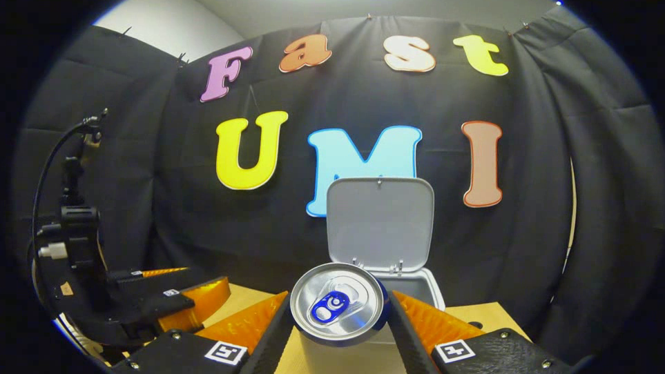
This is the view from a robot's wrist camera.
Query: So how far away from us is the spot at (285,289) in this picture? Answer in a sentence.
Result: The spot at (285,289) is at a depth of 670 mm.
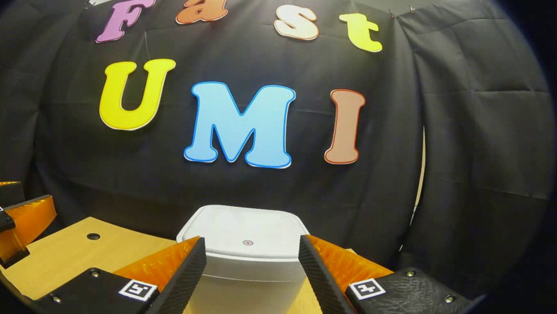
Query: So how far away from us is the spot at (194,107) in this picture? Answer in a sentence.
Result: The spot at (194,107) is at a depth of 573 mm.
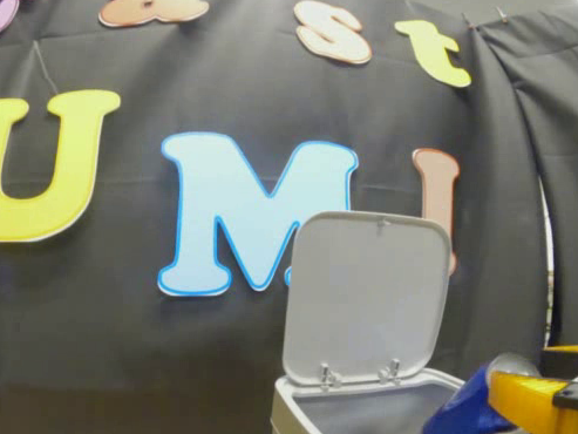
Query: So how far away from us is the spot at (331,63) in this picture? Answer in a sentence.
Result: The spot at (331,63) is at a depth of 892 mm.
